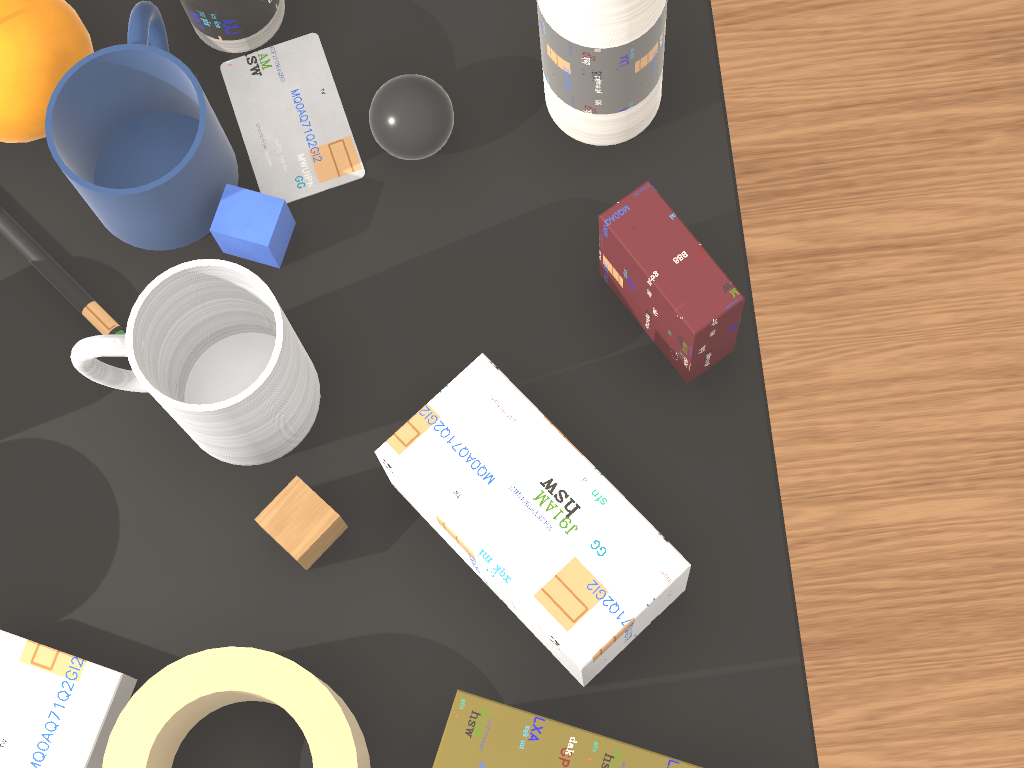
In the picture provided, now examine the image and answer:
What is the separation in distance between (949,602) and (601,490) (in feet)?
3.493

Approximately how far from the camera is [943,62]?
6.436ft

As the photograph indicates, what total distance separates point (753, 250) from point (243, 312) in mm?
1087

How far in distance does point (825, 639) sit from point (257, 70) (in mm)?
1027

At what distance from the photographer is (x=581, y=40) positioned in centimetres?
84.3

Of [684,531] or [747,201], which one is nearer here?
[684,531]

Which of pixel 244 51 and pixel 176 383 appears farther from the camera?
pixel 244 51

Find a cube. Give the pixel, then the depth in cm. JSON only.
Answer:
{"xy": [301, 522], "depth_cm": 88.6}

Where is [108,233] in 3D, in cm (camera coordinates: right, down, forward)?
(-20.6, -7.7, 96.0)

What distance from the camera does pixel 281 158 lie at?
0.965m

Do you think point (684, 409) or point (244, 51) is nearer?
point (684, 409)

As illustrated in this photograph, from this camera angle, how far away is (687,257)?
2.788ft

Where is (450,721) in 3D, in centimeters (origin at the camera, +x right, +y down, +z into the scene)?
(-2.6, 14.2, 79.3)

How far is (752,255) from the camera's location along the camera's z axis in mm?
1918

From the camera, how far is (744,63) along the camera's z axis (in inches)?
77.67

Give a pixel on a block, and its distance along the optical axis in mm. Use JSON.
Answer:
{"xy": [253, 225], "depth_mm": 921}

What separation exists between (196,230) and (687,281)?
25.9cm

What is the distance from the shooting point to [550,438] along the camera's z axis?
844 mm

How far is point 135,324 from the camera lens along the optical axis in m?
0.834
